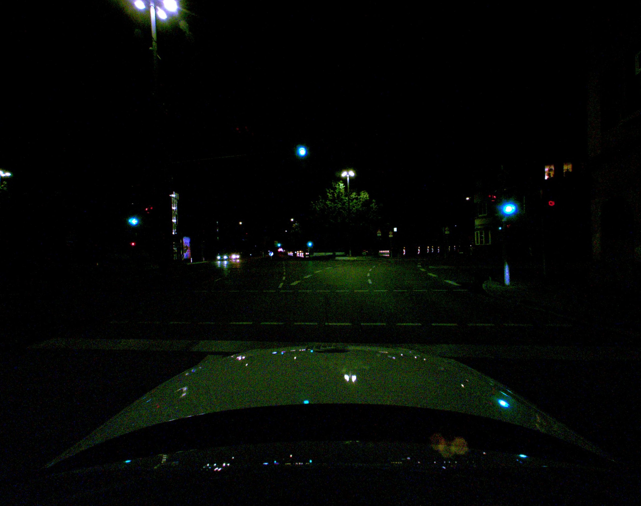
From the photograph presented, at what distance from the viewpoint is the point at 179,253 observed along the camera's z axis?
123 ft

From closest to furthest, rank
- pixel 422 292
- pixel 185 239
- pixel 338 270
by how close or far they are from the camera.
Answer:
pixel 422 292
pixel 338 270
pixel 185 239

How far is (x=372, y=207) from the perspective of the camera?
4251cm

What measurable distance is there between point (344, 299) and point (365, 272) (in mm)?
8288

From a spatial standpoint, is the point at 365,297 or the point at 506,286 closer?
the point at 365,297

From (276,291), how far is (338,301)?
3.11m

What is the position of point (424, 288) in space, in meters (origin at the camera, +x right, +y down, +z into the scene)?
(3.91, 1.30, 9.63)

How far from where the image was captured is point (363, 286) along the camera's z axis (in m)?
10.4

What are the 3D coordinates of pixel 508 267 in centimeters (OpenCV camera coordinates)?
(1149, 89, 1563)

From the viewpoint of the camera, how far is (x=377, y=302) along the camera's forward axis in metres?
7.35

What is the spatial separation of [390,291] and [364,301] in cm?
187

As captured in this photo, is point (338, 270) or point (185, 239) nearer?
point (338, 270)

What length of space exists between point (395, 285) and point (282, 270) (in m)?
11.5

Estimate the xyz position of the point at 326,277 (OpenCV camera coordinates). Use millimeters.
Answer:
(374, 1320, 14364)

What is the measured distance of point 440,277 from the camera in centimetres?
1262

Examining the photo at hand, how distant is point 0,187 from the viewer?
30.0m

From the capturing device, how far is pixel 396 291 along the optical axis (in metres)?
8.92

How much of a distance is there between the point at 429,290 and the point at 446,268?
30.3 ft

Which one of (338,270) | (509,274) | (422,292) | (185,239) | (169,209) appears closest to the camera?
(422,292)

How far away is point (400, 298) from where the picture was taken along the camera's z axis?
7.74 metres

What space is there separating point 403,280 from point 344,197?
99.7ft

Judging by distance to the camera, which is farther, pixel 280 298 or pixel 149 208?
pixel 149 208

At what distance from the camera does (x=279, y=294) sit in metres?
9.05
